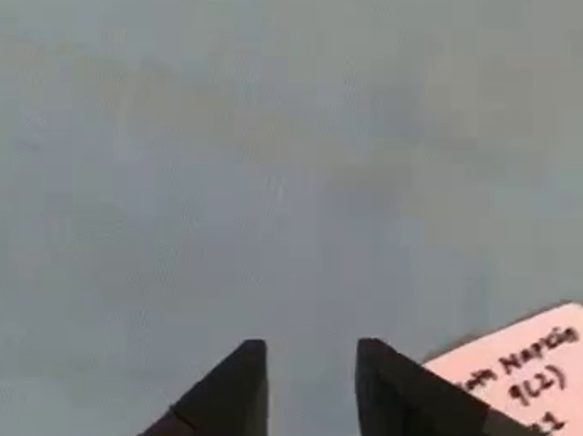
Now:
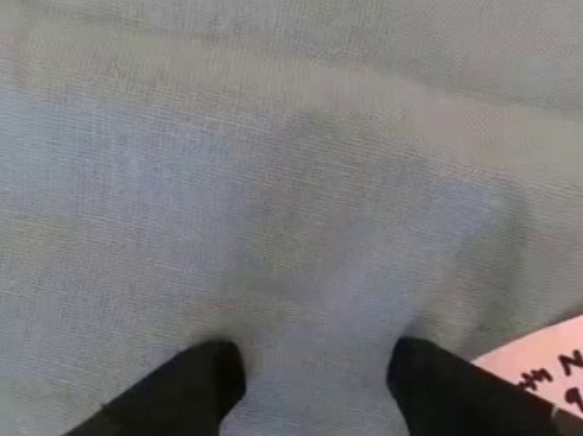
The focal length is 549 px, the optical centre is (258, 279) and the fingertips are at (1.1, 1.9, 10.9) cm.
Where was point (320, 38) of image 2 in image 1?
[362, 111]
